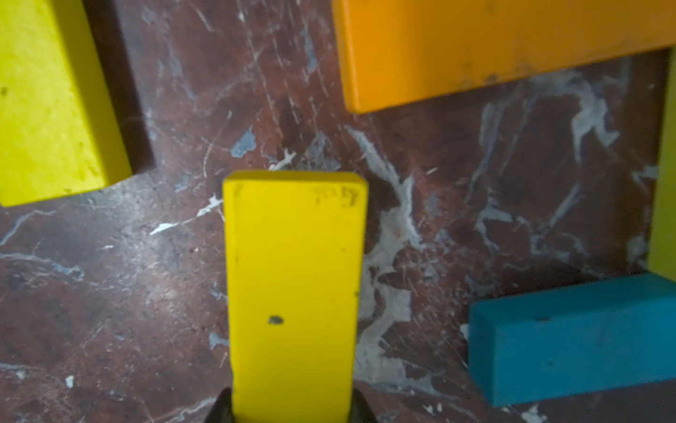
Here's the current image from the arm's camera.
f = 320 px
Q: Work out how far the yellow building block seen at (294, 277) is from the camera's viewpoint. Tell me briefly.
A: Close to 2.7 inches.
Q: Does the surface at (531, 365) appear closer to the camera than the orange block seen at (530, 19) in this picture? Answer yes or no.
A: No
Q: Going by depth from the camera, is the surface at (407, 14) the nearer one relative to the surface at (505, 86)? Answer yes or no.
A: Yes
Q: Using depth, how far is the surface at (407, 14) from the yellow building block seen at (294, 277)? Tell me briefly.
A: Around 2.4 inches.
